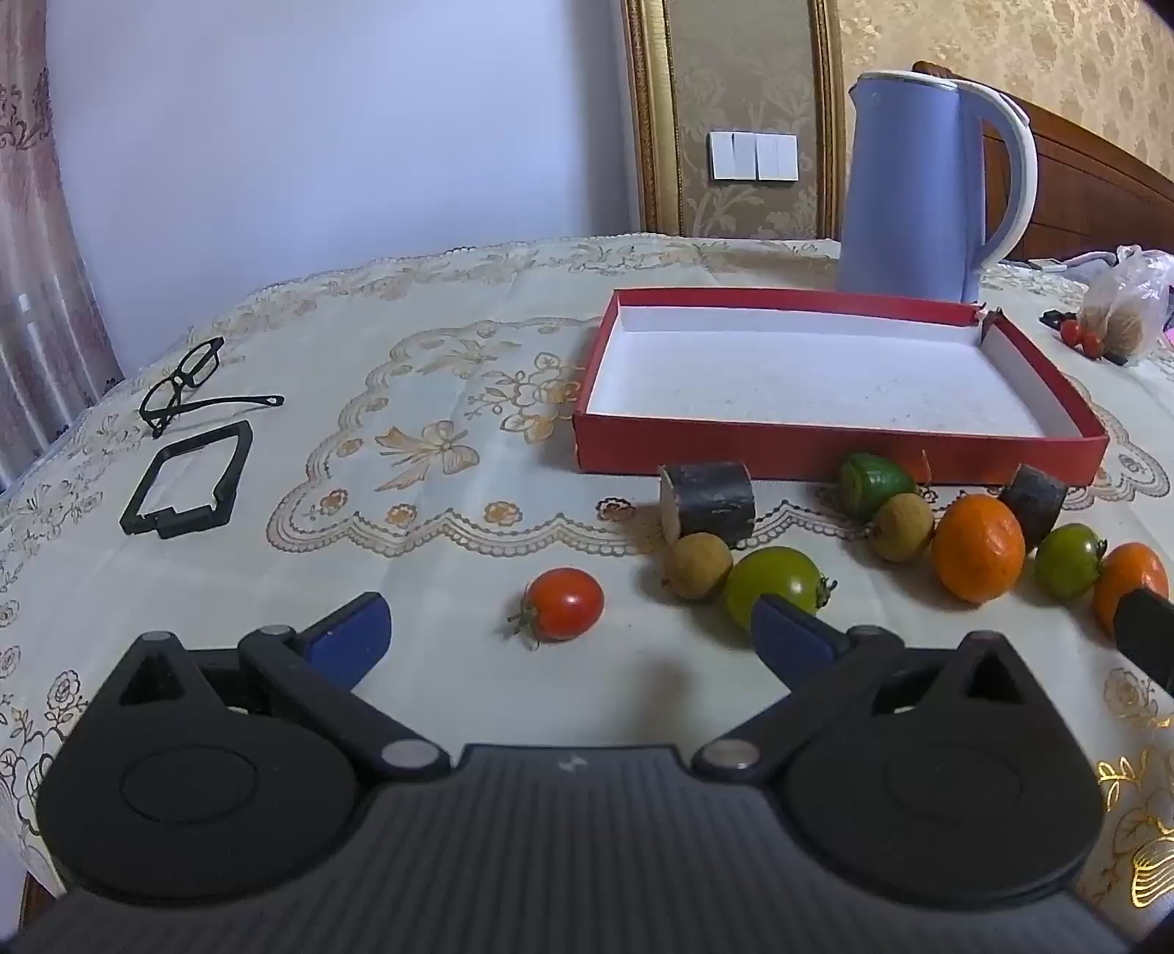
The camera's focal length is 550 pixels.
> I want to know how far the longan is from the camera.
19 centimetres from the camera.
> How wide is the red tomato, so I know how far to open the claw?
Somewhere near 3 centimetres.
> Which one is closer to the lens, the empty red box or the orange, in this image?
It's the orange.
